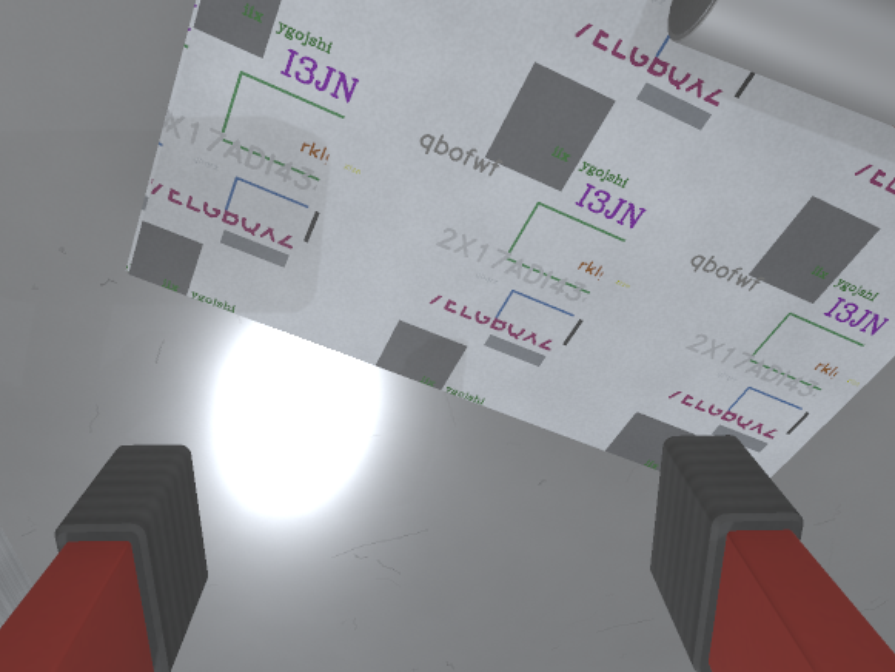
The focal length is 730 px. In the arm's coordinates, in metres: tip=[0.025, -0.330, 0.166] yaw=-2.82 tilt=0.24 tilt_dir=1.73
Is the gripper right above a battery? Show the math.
Battery: pixel (880, 47)
Spot straight below the gripper: (437, 209)
Gap right in the picture ≈ 0.068 m
Gap up in the picture ≈ 0.037 m
Picture right, in the arm's axes = (cos(yaw), sin(yaw)) = (cos(-2.82), sin(-2.82)) = (-0.949, -0.316)
Picture up, in the arm's axes = (-sin(yaw), cos(yaw)) = (0.316, -0.949)
Move = gap right * picture right + gap up * picture up = 0.068 * (-0.949, -0.316) + 0.037 * (0.316, -0.949) = (-0.053, -0.057) m
New position = tip + move = (0.025, -0.330) + (-0.053, -0.057) = (-0.028, -0.387) m
Distance to move = sqrt((-0.053)^2 + (-0.057)^2) = 0.078 m
Lined up (within 0.02 m)? 0.078 >= 0.02, so no
